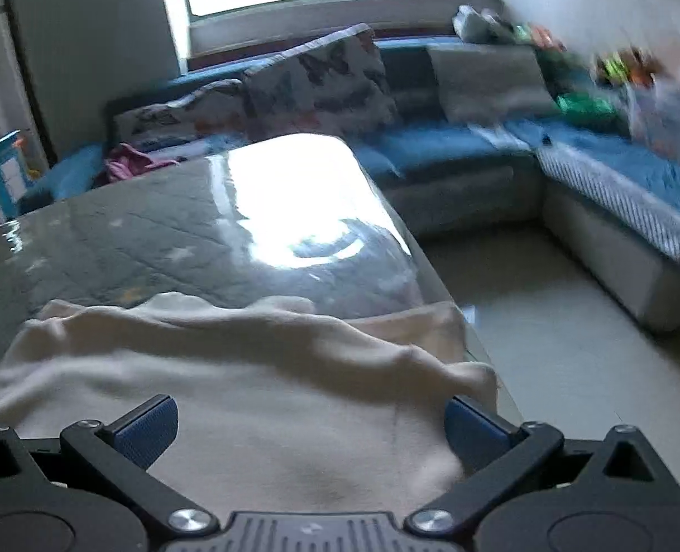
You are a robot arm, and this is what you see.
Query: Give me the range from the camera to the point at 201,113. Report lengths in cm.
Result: 163.5 centimeters
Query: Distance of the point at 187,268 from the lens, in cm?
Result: 32.2 centimeters
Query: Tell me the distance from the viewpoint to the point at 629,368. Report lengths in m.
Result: 0.959 meters
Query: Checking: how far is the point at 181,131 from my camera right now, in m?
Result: 1.625 meters
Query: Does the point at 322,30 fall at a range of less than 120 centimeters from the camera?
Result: No
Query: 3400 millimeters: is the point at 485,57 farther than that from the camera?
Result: No
